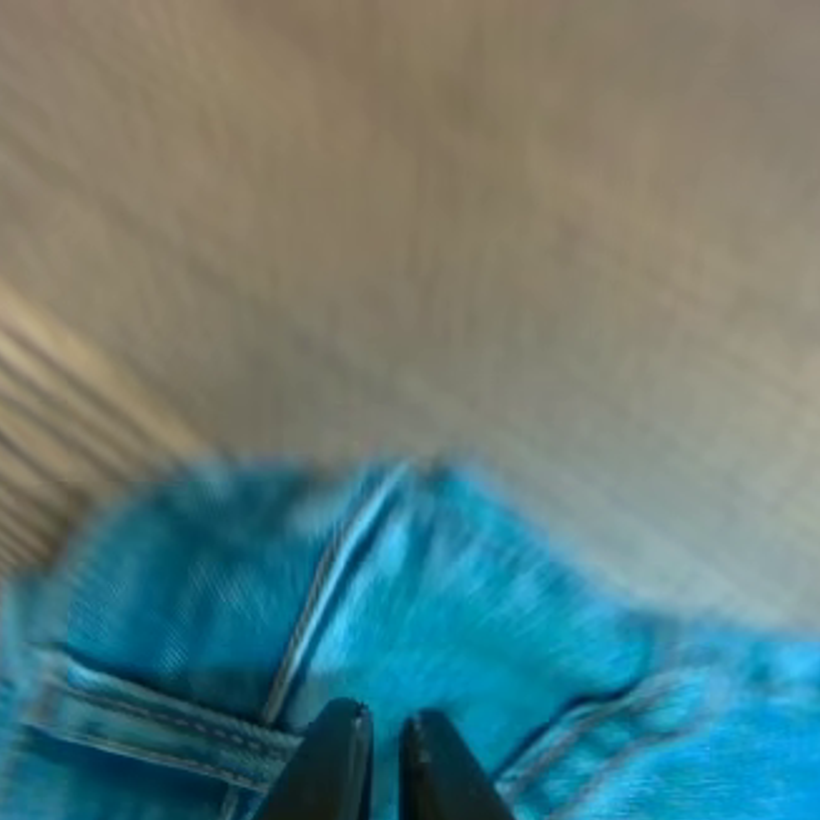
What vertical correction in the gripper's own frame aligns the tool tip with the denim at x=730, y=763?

3.3 in down

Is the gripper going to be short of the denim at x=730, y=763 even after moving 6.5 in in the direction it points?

no

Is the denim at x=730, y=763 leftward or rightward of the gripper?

right

